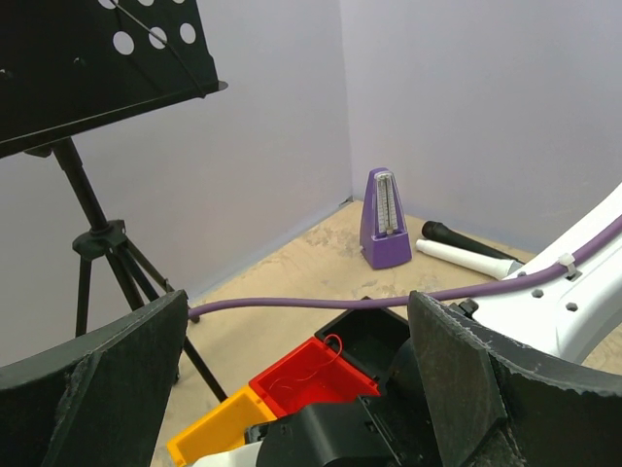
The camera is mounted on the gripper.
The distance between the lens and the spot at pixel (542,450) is 64mm.
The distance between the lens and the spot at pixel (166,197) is 729mm.
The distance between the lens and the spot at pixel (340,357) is 538mm.
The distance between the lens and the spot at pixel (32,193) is 572mm.
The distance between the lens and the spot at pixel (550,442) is 61mm.
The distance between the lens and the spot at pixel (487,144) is 805mm.
